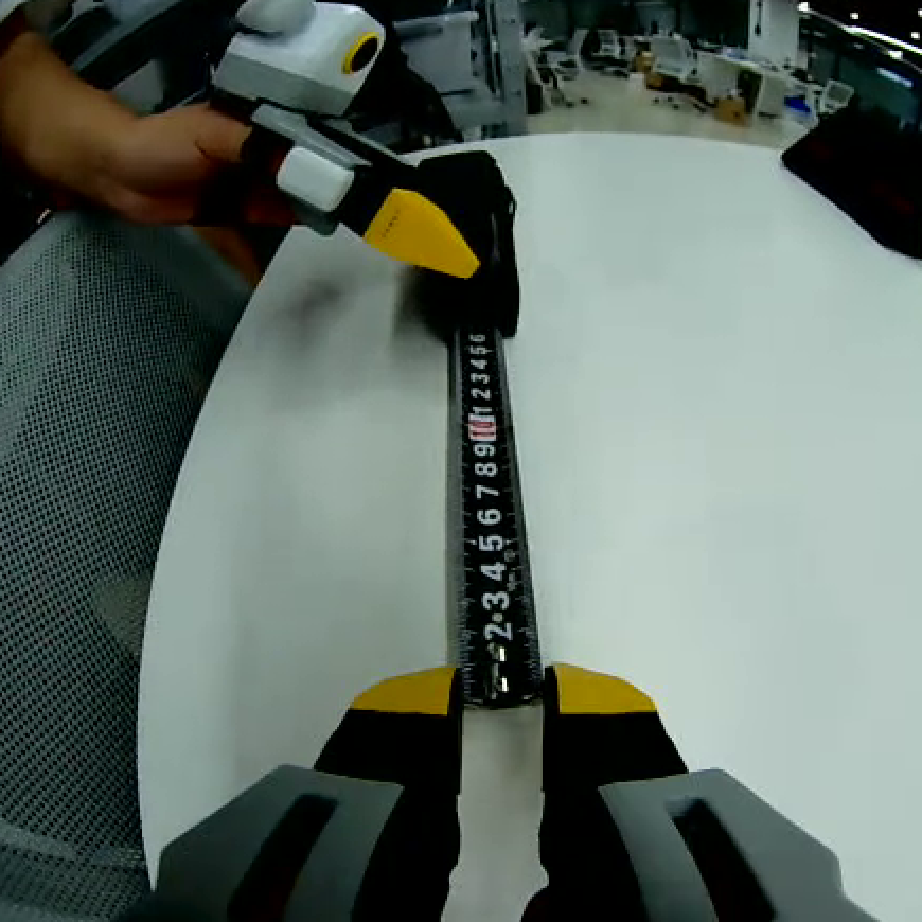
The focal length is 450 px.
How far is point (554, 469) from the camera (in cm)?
17.6
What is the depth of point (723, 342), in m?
0.21
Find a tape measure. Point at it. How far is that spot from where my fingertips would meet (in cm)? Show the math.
Where the fingertips would meet: at (516, 650), depth ≈ 12.5 cm
Tape measure: at (494, 598), depth ≈ 12.0 cm
Forward = object depth − fingertip depth = 12.0 − 12.5 = -0.5 cm
Right of the fingertips ≈ -0.6 cm
Down from the fingertips ≈ -1.9 cm
Distance = √(forward² + right² + down²) = √((-0.5)² + (-0.6)² + (-1.9)²) = 2.1 cm
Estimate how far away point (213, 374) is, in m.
0.26
